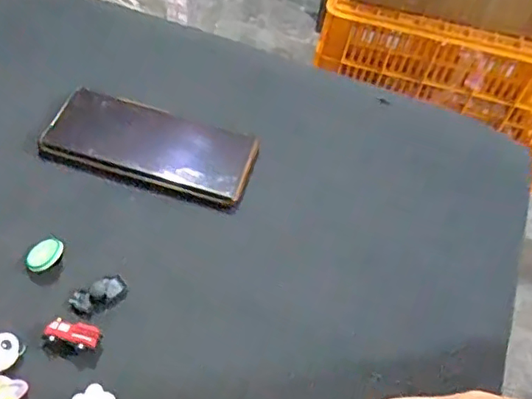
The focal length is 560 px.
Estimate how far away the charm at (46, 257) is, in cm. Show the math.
Opposite edges: (27, 268), (62, 241)
Real size parallel to the image plane: about 2.9 cm
Apparent size = sqrt((62 - 27)^2 + (268 - 241)^2) = 44 px
Distance = focal length * real size / apparent size = 560 * 2.9 / 44 = 36.9 cm
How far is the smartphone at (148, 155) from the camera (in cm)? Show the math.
Opposite edges: (53, 117), (249, 177)
Real size parallel to the image plane: about 16.1 cm
Apparent size = sqrt((249 - 53)^2 + (177 - 117)^2) = 205 px
Distance = focal length * real size / apparent size = 560 * 16.1 / 205 = 44.0 cm
